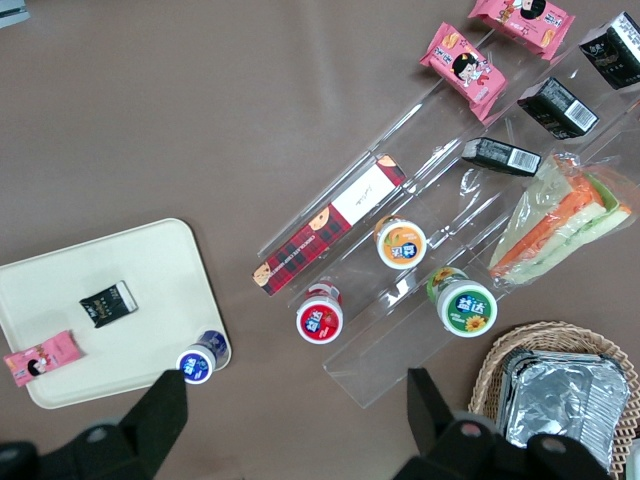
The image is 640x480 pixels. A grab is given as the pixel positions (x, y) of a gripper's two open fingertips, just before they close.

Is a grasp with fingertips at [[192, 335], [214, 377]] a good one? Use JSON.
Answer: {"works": true}

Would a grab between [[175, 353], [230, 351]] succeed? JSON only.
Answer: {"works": true}

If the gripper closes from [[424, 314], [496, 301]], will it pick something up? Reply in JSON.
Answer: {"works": true}

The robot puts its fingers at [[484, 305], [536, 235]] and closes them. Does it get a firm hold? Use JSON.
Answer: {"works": false, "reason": "finger_hits_object"}

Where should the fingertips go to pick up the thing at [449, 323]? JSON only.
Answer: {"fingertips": [[432, 324], [488, 277]]}

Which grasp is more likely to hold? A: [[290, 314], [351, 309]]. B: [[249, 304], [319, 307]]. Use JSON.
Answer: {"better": "A", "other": "finger_hits_object"}

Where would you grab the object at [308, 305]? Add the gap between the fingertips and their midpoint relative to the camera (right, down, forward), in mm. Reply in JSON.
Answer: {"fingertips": [[290, 308], [350, 319]], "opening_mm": 76, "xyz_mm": [-5, 91, 478]}

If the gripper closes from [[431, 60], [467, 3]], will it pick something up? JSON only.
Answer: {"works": false, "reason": "finger_hits_object"}

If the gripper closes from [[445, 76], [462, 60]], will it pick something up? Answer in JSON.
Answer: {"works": false, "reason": "too_narrow"}

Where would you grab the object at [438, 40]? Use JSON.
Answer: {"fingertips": [[430, 89], [477, 46]]}

